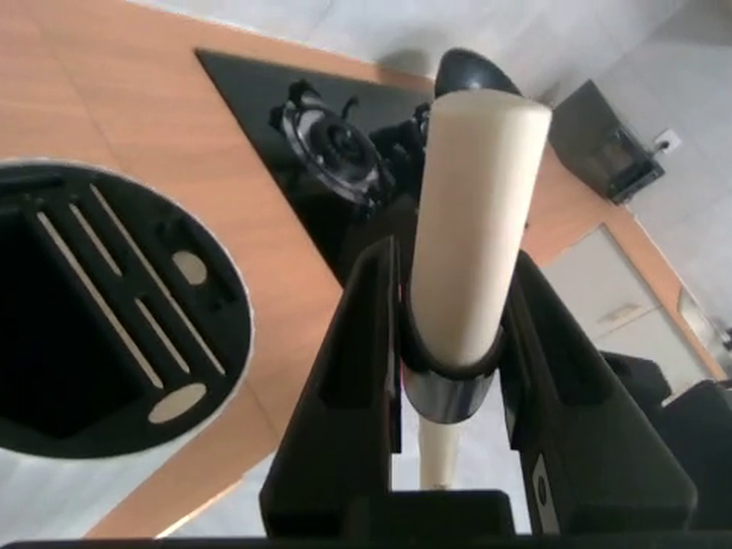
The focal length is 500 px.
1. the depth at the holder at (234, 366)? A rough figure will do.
About 23 centimeters.
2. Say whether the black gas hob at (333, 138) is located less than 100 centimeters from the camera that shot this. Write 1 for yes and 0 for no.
1
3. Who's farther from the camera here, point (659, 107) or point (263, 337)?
Point (659, 107), I'd say.
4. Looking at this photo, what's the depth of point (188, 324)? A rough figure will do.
The depth is 22 centimeters.
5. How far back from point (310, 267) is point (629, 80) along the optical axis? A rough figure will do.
Looks like 129 centimeters.
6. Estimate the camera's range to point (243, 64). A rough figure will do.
76 centimeters.
